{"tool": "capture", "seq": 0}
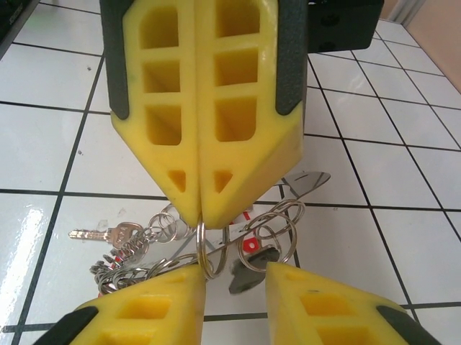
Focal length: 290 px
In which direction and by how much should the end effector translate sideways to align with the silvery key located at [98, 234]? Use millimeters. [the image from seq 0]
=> left by 106 millimetres
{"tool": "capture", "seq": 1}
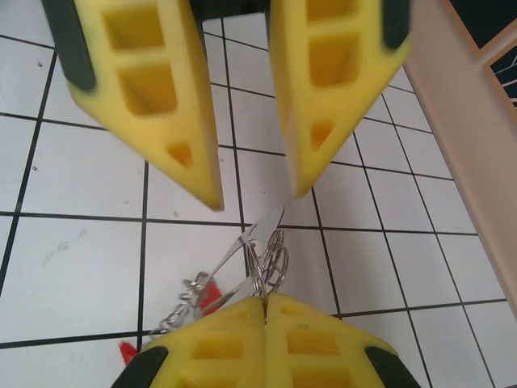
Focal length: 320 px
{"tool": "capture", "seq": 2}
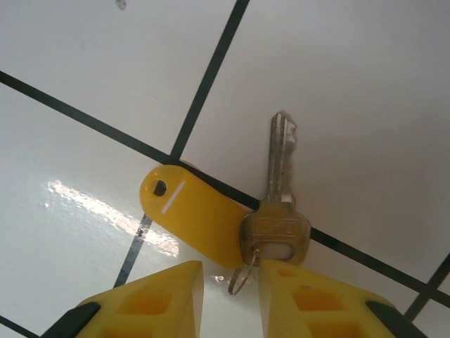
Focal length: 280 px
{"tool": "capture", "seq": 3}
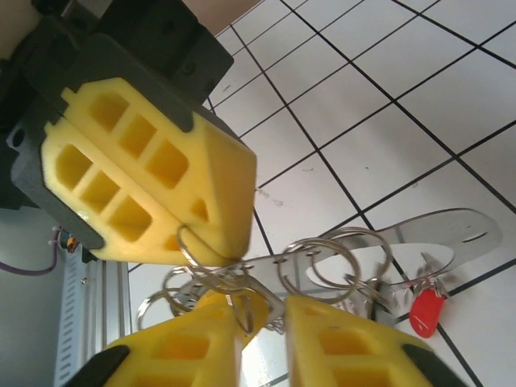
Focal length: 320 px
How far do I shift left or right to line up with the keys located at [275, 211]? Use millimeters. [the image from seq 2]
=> right by 15 millimetres
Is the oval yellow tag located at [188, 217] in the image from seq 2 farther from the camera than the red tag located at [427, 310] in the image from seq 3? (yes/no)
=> no
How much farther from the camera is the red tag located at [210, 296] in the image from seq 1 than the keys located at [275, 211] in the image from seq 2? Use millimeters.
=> 196 millimetres
